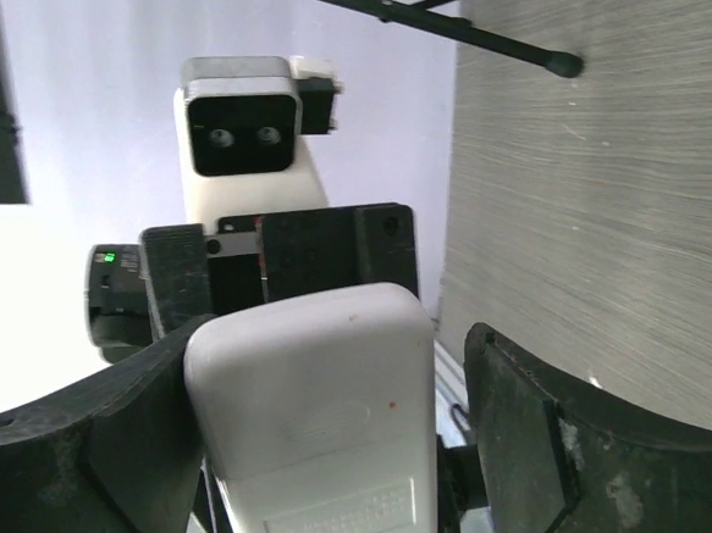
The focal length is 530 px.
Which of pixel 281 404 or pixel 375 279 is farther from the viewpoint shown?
pixel 375 279

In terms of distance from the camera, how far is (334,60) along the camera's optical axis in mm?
682

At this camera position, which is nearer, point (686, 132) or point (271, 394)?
point (271, 394)

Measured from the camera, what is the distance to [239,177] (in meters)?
0.217

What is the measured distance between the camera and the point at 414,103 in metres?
0.712

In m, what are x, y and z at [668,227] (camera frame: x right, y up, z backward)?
(0.204, 0.025, -0.343)

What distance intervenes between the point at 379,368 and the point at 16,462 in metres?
0.071

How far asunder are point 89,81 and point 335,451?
0.667 metres

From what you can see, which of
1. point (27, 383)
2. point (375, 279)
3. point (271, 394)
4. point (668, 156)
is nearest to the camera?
point (271, 394)

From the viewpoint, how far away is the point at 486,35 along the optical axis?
412 mm

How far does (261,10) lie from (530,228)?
0.426 m

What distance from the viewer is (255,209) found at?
217 millimetres

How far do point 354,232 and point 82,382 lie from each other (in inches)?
5.00

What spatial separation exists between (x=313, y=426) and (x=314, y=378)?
0.038ft

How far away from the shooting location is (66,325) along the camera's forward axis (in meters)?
0.710

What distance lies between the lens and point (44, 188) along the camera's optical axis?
66.0 centimetres

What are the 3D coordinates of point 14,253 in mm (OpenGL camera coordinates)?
(-440, 17, -672)

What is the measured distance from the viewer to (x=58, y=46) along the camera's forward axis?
0.620 meters

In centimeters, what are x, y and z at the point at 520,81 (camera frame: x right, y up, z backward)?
(15.8, 17.8, -50.7)

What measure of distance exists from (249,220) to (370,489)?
0.124 m

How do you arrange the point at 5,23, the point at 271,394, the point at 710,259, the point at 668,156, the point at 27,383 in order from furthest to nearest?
the point at 27,383 → the point at 5,23 → the point at 668,156 → the point at 710,259 → the point at 271,394

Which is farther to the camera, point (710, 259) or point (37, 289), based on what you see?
point (37, 289)

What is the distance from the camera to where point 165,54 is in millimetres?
646
